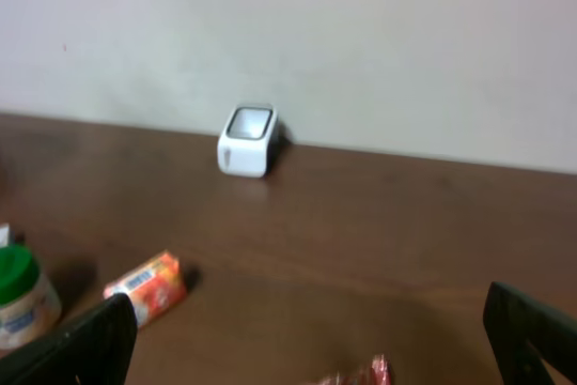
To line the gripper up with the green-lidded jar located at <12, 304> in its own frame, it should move 11 in to the left and 6 in down.
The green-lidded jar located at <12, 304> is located 14 in from the end effector's fingertips.
